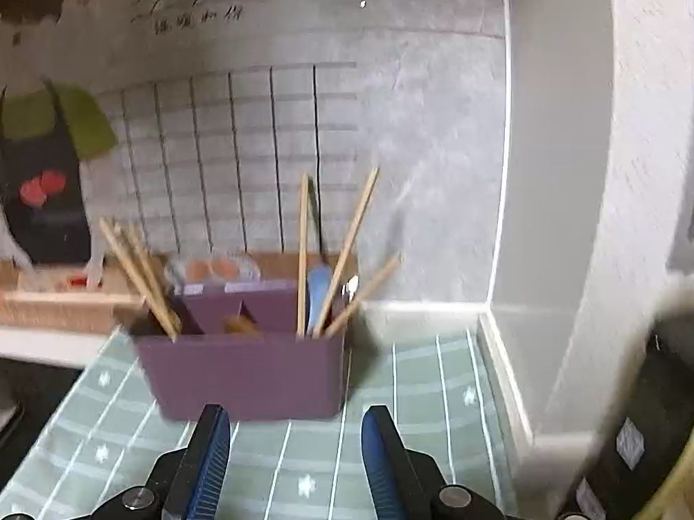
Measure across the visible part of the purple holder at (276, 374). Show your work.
Actual span ≈ 17.8 cm
Edges: (138, 358), (342, 352)
Span in the image = √((342 - 138)² + (358 - 352)²) = 204 px
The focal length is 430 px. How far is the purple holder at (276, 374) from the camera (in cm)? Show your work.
Depth = focal length · actual span / span in the image = 430 · 17.8 / 204 = 37.5 cm
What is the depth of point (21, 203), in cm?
47.7
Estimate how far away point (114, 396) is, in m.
0.44
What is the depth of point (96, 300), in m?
0.52
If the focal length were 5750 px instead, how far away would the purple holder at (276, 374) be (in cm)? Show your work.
Depth = focal length · actual span / span in the image = 5750 · 17.8 / 204 = 501.7 cm
